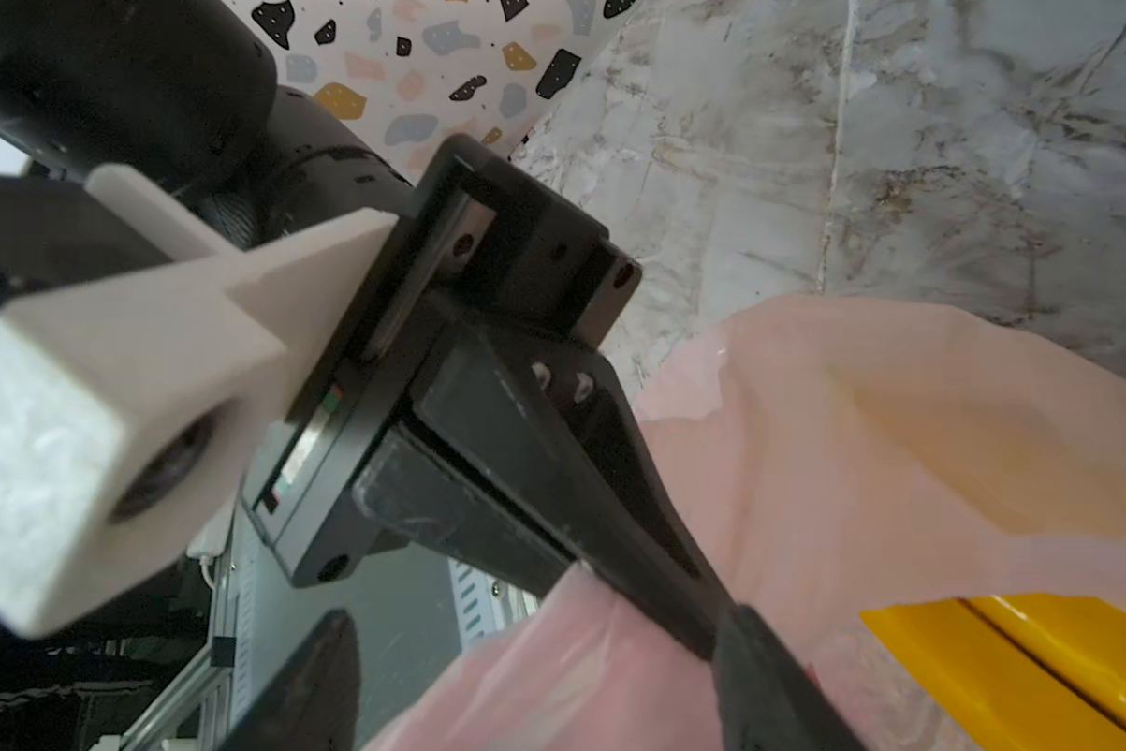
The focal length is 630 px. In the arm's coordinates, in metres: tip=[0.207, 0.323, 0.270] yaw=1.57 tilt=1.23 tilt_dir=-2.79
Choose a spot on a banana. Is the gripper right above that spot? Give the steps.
Banana: pixel (1021, 703)
Where the gripper would land: (967, 715)
Gap right in the picture ≈ 0.017 m
Gap up in the picture ≈ 0.003 m
Picture right, in the arm's axes = (cos(yaw), sin(yaw)) = (cos(1.57), sin(1.57)) = (0.001, 1.000)
Picture up, in the arm's axes = (-sin(yaw), cos(yaw)) = (-1.000, 0.001)
Move = gap right × picture right + gap up × picture up = 0.017 × (0.001, 1.000) + 0.003 × (-1.000, 0.001) = (-0.003, 0.017) m
New position = tip + move = (0.207, 0.323) + (-0.003, 0.017) = (0.204, 0.340) m
Length of the move = √((-0.003)² + 0.017²) = 0.017 m
Lined up (within 0.02 m)? 0.017 < 0.02, so yes
